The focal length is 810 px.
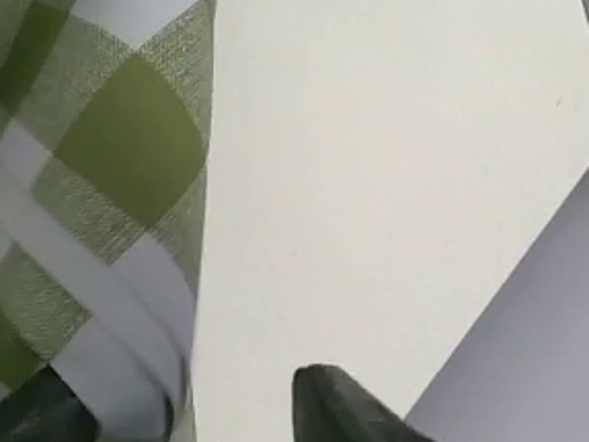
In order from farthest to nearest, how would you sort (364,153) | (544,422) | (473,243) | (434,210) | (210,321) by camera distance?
(544,422), (473,243), (434,210), (364,153), (210,321)

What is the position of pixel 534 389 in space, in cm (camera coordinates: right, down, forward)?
(13.6, 9.7, 46.7)

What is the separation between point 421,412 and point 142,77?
0.394 metres

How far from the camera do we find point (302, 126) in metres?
0.293

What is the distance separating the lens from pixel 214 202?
279 mm

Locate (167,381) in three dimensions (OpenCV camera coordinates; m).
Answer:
(-0.022, 0.028, 0.134)

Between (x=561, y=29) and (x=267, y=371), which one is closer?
(x=267, y=371)

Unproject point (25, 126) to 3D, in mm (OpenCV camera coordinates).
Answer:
(-49, -17, 144)

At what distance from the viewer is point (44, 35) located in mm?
145

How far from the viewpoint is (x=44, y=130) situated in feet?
0.461

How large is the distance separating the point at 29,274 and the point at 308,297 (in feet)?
0.686

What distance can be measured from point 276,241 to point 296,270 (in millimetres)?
21

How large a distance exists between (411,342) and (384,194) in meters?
0.103

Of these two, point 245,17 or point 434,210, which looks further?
point 434,210

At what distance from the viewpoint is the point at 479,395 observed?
479mm

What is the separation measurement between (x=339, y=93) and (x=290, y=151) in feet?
0.092

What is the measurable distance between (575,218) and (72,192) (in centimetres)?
41.9

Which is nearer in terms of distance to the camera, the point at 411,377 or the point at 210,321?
the point at 210,321

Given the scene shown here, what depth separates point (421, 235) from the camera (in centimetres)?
37.6

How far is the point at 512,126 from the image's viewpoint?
388 millimetres

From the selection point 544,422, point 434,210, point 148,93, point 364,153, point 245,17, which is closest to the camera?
point 148,93

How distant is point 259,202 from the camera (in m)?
0.295

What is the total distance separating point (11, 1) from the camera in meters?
0.149
